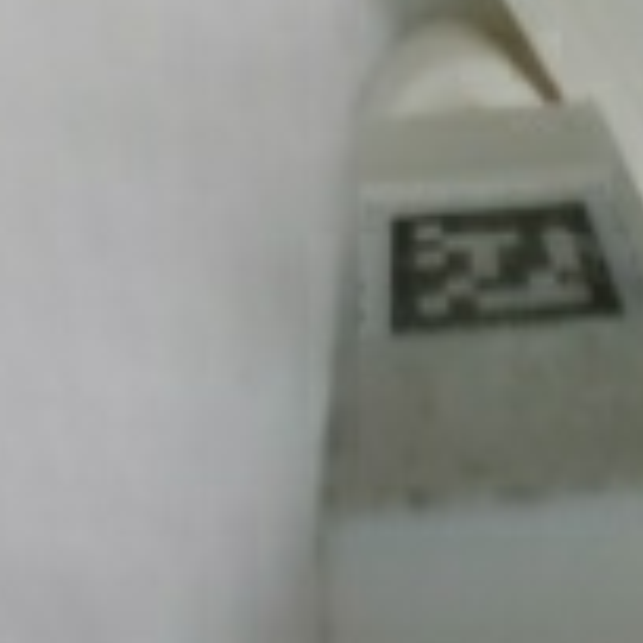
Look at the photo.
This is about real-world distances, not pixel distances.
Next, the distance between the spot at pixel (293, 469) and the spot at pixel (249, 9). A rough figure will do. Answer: roughly 0.04 m
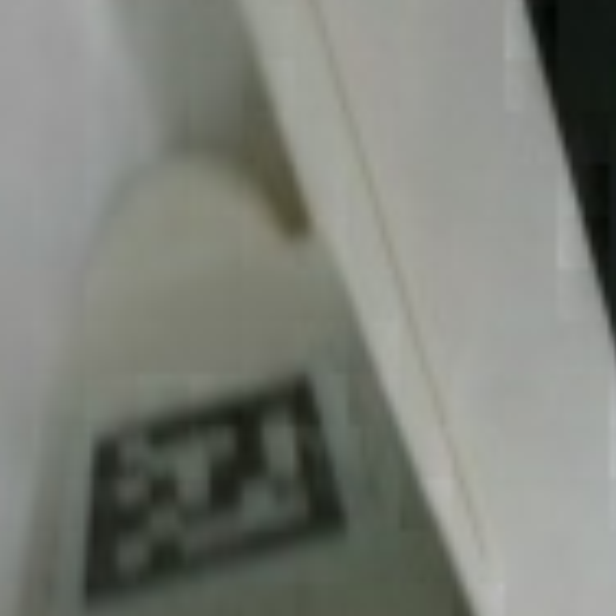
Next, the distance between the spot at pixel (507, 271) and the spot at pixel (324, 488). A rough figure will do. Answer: roughly 0.05 m
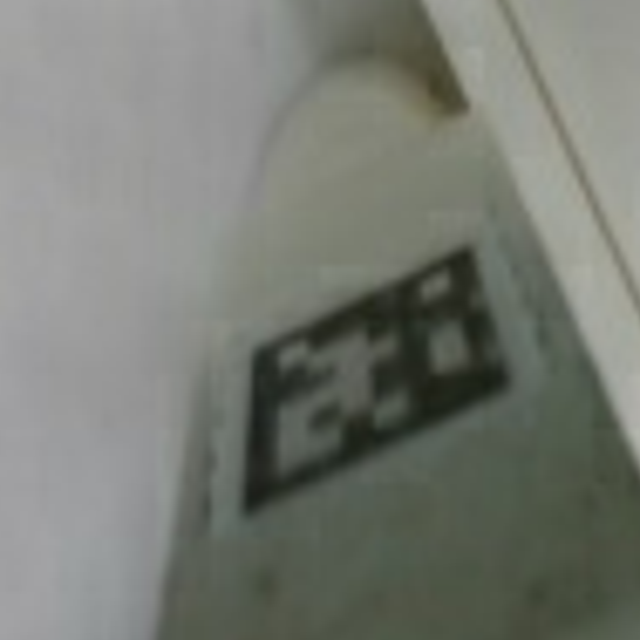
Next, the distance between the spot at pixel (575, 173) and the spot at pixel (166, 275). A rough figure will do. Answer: roughly 0.06 m
